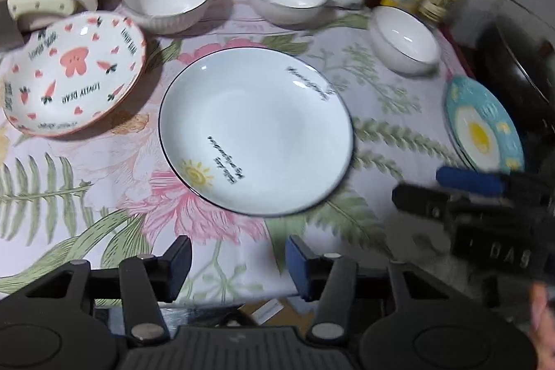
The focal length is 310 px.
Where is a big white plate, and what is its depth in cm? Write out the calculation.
Pixel: (256, 131)
Opposite edges: (159, 116), (354, 148)
Span in pixels = √((354 − 159)² + (148 − 116)²) = 198 px
True span ≈ 19.9 cm
Distance = focal length × true span / span in pixels = 310 × 19.9 / 198 = 31.2 cm
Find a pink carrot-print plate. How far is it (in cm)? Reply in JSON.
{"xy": [73, 79], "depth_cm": 33.8}
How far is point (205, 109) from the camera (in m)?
0.323
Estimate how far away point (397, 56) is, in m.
0.346
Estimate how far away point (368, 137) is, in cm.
34.8
